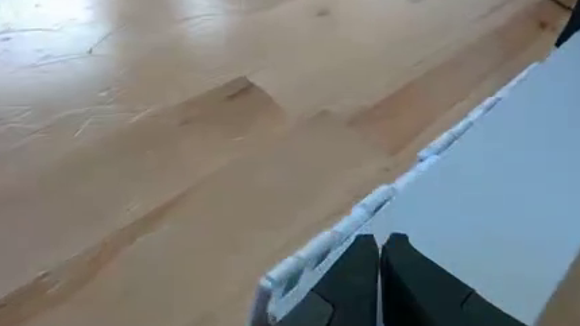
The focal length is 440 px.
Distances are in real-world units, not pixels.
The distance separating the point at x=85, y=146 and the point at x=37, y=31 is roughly 8 cm.
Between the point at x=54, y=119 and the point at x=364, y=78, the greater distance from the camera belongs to the point at x=364, y=78.
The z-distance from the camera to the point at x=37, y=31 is 23 cm.
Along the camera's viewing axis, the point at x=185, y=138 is 20 cm out.
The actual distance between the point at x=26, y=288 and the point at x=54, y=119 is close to 8 cm.
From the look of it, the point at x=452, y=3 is 36 cm from the camera.
